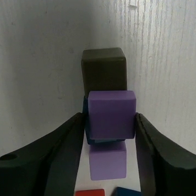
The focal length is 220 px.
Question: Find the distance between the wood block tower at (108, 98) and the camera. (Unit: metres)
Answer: 0.137

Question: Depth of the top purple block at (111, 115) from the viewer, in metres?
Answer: 0.140

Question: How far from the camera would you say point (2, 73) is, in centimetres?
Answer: 17.1

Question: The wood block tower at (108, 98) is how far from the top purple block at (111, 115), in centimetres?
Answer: 1.2

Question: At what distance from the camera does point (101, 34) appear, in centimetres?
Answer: 15.8

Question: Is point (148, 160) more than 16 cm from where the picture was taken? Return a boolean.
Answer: False

